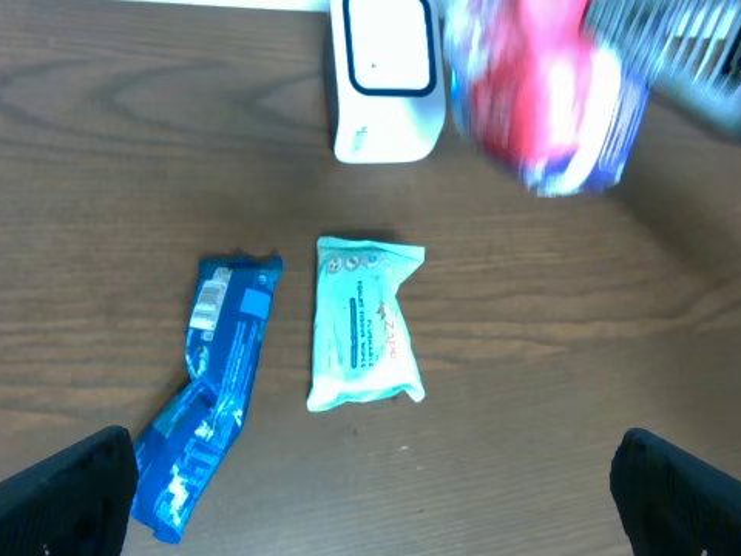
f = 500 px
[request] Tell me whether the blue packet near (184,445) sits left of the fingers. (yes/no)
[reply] Yes.
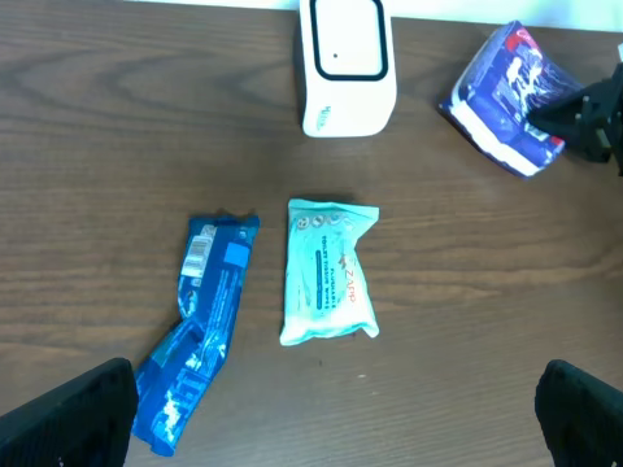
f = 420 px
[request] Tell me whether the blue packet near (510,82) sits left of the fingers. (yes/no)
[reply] No.
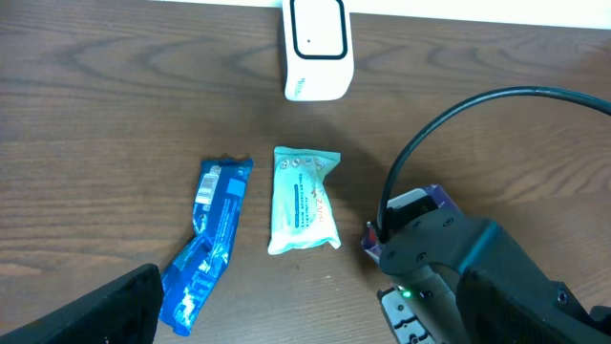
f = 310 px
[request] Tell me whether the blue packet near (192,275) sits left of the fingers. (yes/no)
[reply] Yes.
